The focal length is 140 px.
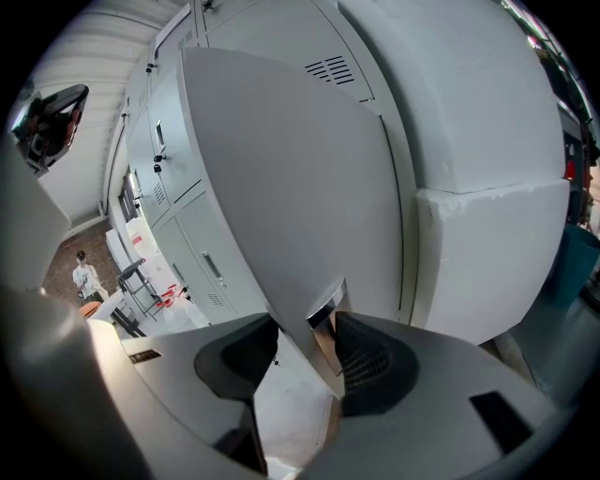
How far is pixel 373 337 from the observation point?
5.5 centimetres

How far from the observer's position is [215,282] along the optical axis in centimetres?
43.8

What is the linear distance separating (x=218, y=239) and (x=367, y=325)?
387mm

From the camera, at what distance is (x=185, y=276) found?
0.496m

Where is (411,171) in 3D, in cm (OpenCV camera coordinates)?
(17.7, -11.8, 18.4)

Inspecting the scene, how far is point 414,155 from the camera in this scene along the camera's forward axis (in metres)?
0.197

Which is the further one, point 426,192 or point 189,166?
point 189,166

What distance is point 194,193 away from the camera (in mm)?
305

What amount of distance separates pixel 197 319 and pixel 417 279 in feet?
4.192

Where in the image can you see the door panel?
(280,187)

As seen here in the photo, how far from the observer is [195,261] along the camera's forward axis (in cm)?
42.3

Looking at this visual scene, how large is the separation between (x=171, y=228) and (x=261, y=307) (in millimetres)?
422

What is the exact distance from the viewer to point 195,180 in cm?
28.8

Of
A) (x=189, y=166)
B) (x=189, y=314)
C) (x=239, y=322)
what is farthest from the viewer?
(x=189, y=314)

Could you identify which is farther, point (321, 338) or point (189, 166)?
point (189, 166)

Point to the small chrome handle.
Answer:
[326,305]

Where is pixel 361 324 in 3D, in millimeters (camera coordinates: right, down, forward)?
(32, 44, 67)

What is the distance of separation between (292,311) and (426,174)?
311mm

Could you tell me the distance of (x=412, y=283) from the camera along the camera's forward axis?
26.5 cm
